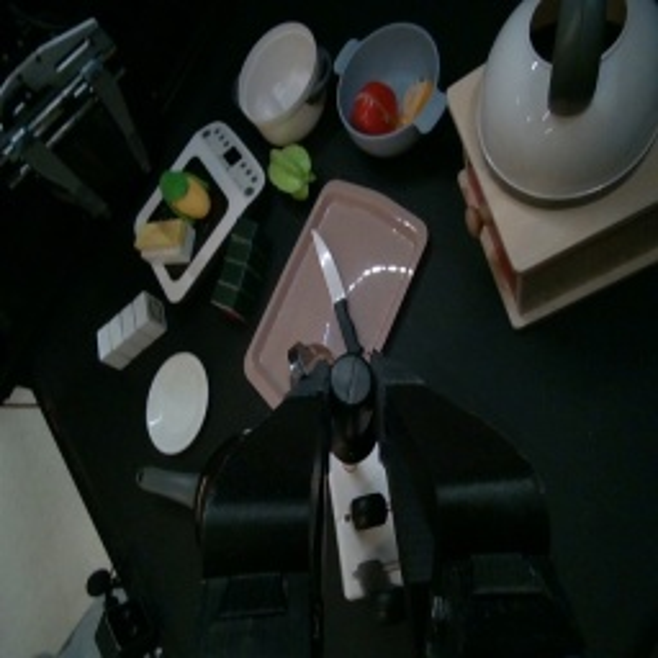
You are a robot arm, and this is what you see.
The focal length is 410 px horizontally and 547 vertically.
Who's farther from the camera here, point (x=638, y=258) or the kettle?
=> point (x=638, y=258)
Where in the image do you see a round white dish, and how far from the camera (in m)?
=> (x=176, y=402), 0.534 m
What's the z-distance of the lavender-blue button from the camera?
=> This image doesn't seem to have a lavender-blue button in it.
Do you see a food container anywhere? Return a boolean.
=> true
